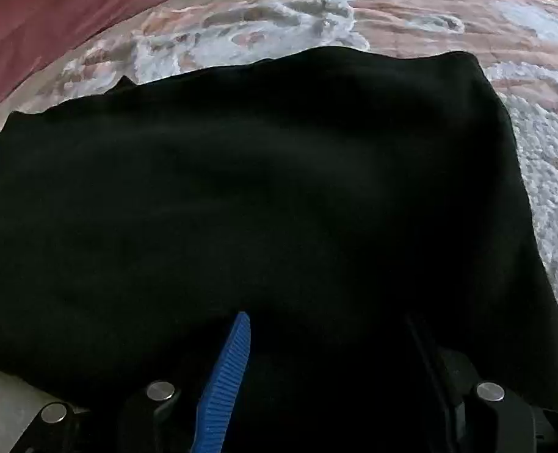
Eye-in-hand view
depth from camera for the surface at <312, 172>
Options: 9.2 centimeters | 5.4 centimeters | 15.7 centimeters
15.7 centimeters
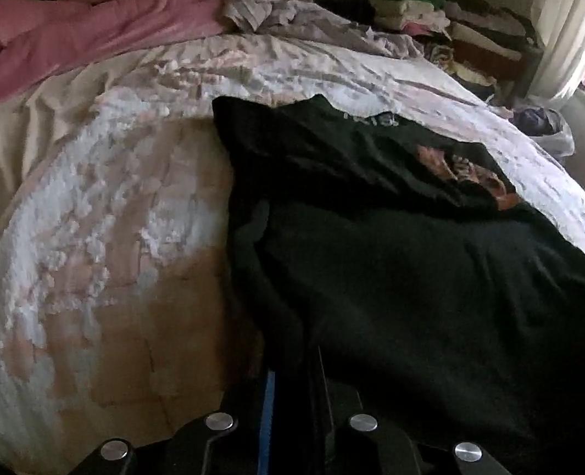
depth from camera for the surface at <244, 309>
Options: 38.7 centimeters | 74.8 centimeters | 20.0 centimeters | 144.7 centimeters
20.0 centimeters
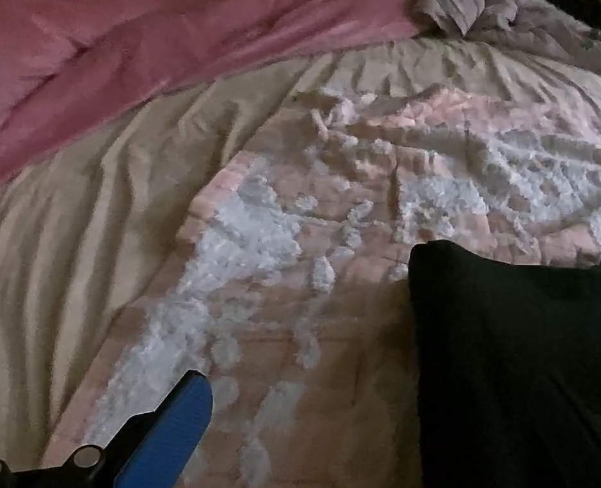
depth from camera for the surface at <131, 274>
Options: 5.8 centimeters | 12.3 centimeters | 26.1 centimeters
26.1 centimeters
